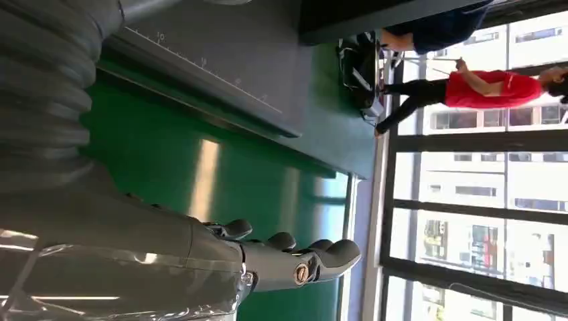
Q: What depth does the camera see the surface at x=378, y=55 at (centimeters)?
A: Around 63.1 cm.
